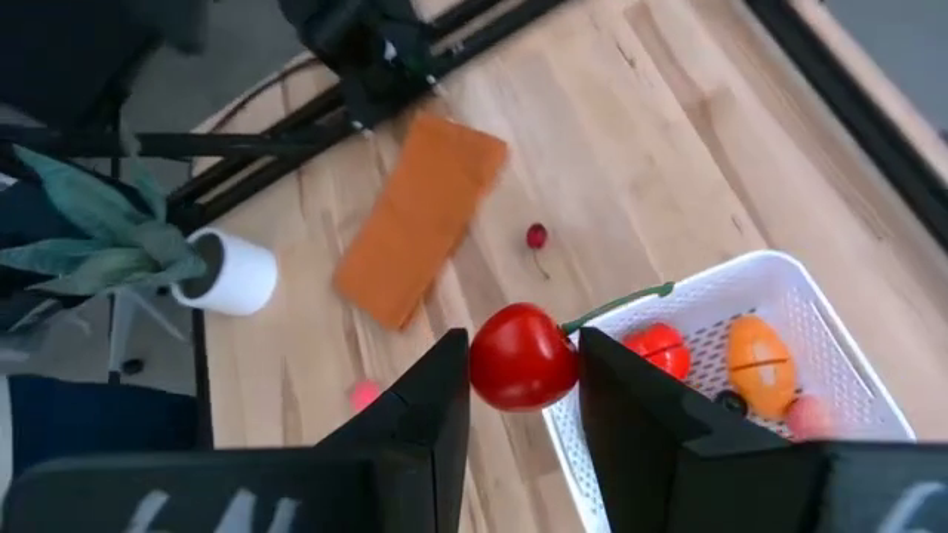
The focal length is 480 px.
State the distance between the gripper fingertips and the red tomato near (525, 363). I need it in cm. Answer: 1.2 centimeters.
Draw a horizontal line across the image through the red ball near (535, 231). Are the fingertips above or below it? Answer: Below.
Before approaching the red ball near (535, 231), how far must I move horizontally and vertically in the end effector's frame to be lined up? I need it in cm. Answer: Right: 3.8 centimeters, down: 7.3 centimeters.
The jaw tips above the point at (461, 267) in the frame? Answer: No.
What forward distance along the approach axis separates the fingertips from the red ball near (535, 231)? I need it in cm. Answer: 34.7 centimeters.
